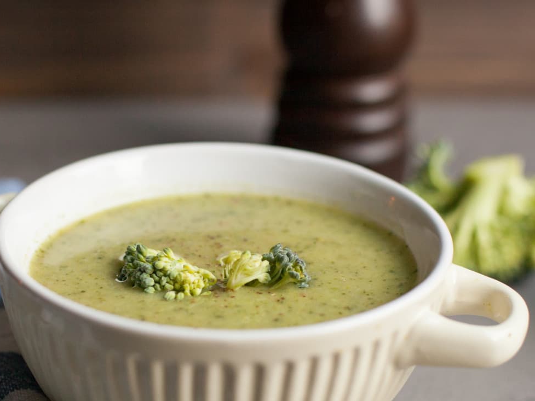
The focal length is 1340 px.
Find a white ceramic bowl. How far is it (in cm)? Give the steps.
Location: (232, 375)
Endpoints: (5, 303), (510, 354)
Apparent span = √((510 − 5)² + (354 − 303)²) = 508 px
Physical span ≈ 13.7 cm
Distance = focal length × physical span / apparent span = 1340 × 13.7 / 508 = 36.1 cm
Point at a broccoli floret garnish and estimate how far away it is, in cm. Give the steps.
Location: (164, 273)
Endpoints: (124, 262), (212, 285)
Apparent span = √((212 − 124)² + (285 − 262)²) = 91 px
Physical span ≈ 2.7 cm
Distance = focal length × physical span / apparent span = 1340 × 2.7 / 91 = 39.8 cm
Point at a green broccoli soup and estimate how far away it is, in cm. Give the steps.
Location: (226, 261)
Endpoints: (32, 258), (414, 264)
Apparent span = √((414 − 32)² + (264 − 258)²) = 382 px
Physical span ≈ 11.7 cm
Distance = focal length × physical span / apparent span = 1340 × 11.7 / 382 = 41.0 cm
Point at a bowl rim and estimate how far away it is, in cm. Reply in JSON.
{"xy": [236, 334], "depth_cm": 33.8}
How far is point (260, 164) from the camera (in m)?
0.46
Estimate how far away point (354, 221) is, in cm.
44.6
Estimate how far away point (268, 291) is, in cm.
38.8
